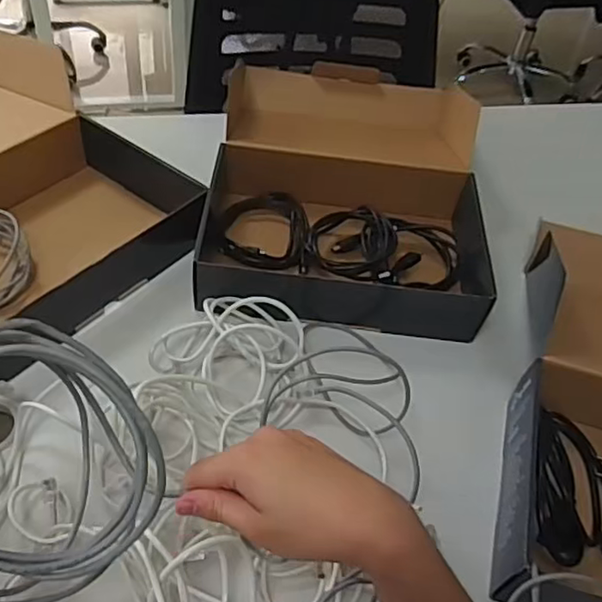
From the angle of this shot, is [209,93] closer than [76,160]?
No

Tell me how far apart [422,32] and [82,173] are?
0.61 meters

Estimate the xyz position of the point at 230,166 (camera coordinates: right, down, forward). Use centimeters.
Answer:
(-10.0, -18.4, 86.9)

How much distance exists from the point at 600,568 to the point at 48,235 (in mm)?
729

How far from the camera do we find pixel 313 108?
1021 millimetres

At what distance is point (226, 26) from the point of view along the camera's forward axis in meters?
1.03

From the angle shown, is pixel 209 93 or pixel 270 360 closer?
pixel 270 360

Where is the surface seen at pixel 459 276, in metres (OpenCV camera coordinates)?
(0.205, -0.028, 0.814)

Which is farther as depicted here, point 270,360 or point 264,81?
point 264,81

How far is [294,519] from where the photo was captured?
0.33 meters

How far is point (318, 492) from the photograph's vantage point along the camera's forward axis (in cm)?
32.7

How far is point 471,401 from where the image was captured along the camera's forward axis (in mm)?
752

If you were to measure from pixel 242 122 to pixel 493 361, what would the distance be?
0.54 metres

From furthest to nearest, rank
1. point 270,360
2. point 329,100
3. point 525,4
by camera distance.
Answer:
point 525,4 → point 329,100 → point 270,360

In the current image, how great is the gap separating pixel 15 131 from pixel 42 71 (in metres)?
0.11

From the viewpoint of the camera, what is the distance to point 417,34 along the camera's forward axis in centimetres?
107.8

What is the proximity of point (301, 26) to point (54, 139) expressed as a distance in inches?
19.43

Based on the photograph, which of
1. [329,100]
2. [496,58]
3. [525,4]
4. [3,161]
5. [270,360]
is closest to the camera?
[270,360]

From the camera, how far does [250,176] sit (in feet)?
2.88

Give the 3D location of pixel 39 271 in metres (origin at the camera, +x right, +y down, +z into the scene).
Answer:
(-0.322, -0.034, 0.732)

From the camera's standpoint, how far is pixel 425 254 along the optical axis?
0.82 meters

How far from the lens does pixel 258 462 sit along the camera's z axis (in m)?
0.34

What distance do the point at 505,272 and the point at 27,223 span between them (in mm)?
628
